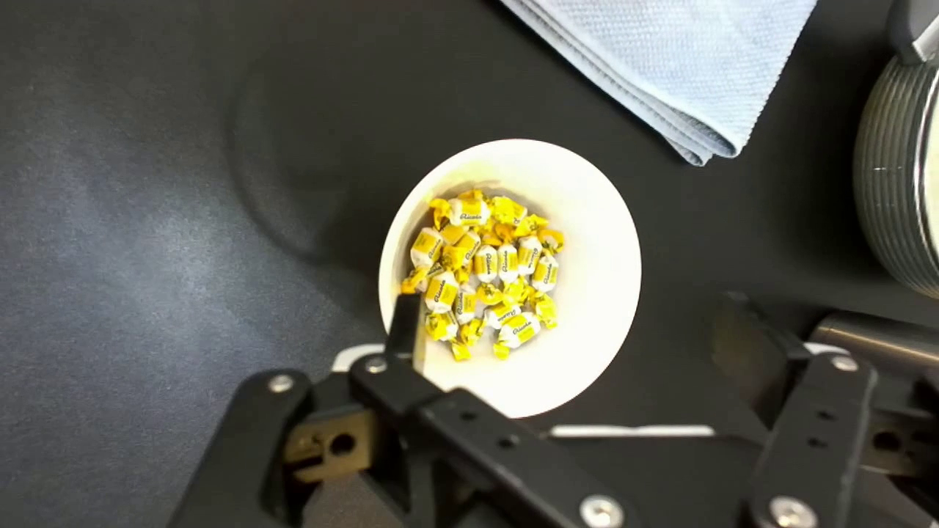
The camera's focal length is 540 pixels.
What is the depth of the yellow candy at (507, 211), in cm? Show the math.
Actual size ≈ 2.5 cm
Edge pixels: (490, 202), (522, 220)
Size in the image = sqrt((522 - 490)^2 + (220 - 202)^2) = 37 px
Depth = focal length * actual size / size in the image = 540 * 2.5 / 37 = 36.5 cm
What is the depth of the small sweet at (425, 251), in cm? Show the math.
Actual size ≈ 2.5 cm
Edge pixels: (418, 266), (436, 230)
Size in the image = sqrt((436 - 418)^2 + (266 - 230)^2) = 40 px
Depth = focal length * actual size / size in the image = 540 * 2.5 / 40 = 33.8 cm
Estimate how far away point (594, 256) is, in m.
0.356
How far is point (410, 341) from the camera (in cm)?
12.8
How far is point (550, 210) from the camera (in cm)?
36.7
